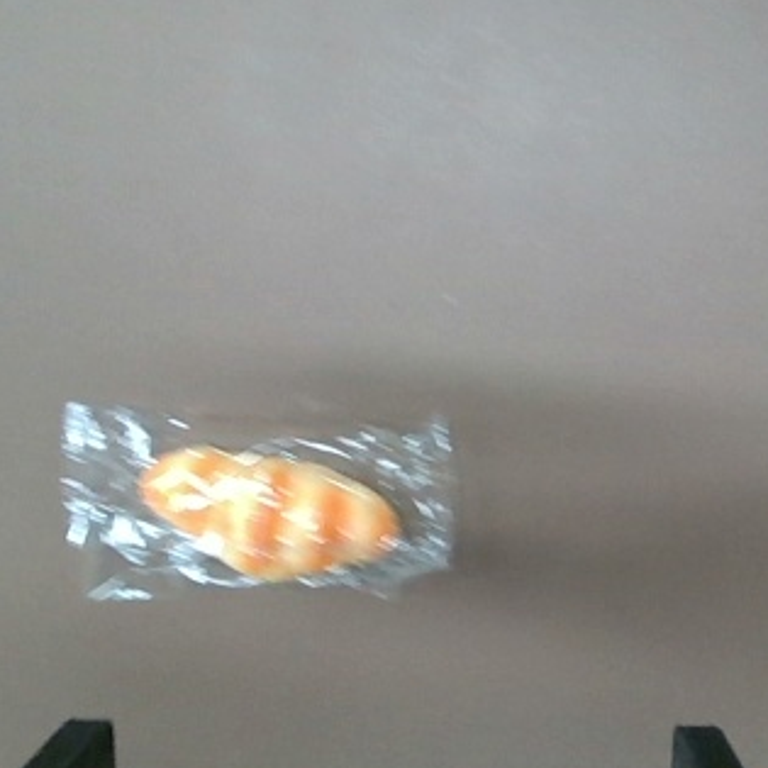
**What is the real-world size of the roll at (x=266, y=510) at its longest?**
~8.3 in

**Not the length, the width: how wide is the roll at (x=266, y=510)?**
~3.6 in

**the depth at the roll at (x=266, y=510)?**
~18.8 in

